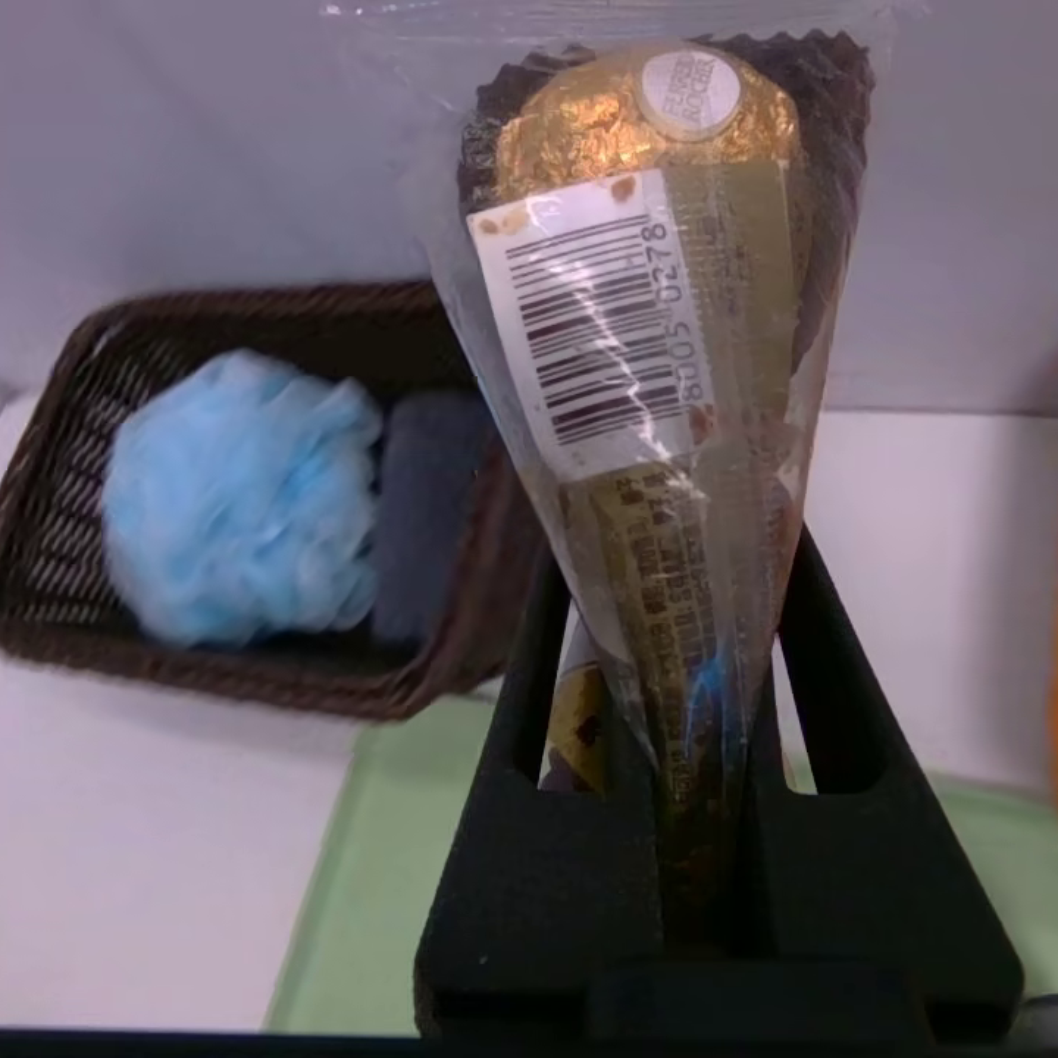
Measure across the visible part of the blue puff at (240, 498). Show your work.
Physical span ≈ 12.1 cm
Opposite edges: (103, 495), (374, 502)
Apparent span = sqrt((374 - 103)^2 + (502 - 495)^2) = 271 px
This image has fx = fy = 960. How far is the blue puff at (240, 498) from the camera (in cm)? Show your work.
Distance = focal length * physical span / apparent span = 960 * 12.1 / 271 = 42.9 cm
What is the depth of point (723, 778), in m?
0.076
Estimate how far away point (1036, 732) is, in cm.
35.8
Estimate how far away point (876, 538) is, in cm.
41.7
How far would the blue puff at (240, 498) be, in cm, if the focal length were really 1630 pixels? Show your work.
Distance = focal length * physical span / apparent span = 1630 * 12.1 / 271 = 72.8 cm
